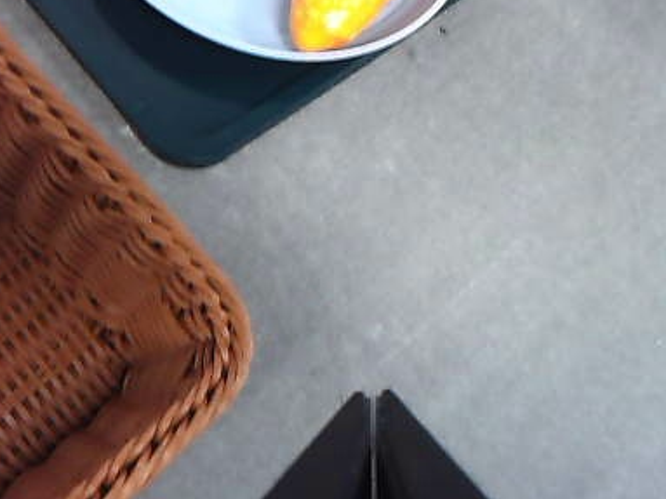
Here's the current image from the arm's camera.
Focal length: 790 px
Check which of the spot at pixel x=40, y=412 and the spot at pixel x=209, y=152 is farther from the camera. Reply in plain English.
I think the spot at pixel x=209, y=152.
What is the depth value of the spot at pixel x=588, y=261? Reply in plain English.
Roughly 398 mm from the viewpoint.
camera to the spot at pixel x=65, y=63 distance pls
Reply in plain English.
I'd say 371 mm.
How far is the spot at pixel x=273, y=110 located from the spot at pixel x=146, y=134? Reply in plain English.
About 61 mm apart.
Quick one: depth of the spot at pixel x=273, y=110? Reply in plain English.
About 381 mm from the camera.
